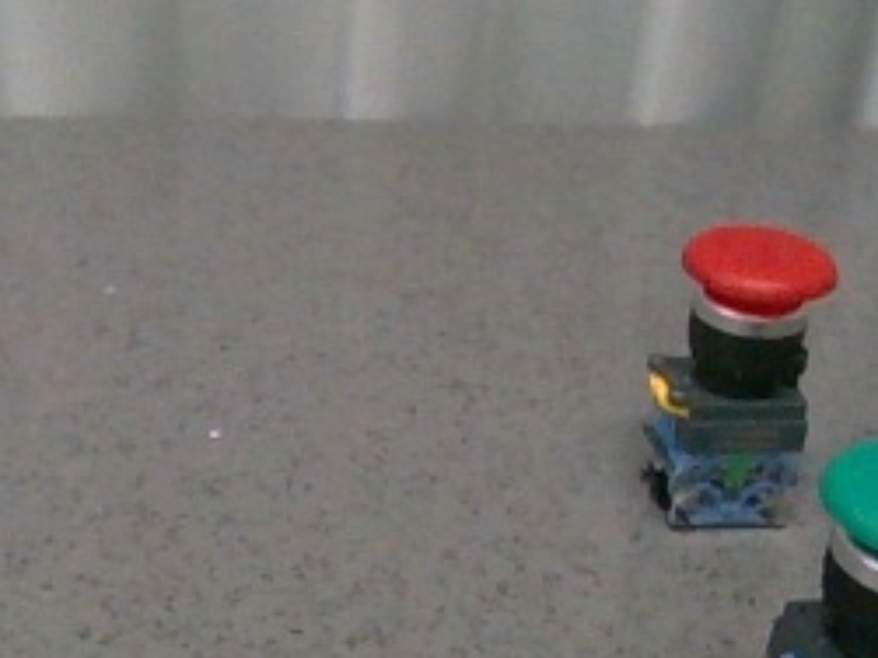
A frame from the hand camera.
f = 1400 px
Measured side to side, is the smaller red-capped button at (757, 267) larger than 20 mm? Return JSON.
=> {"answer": true}
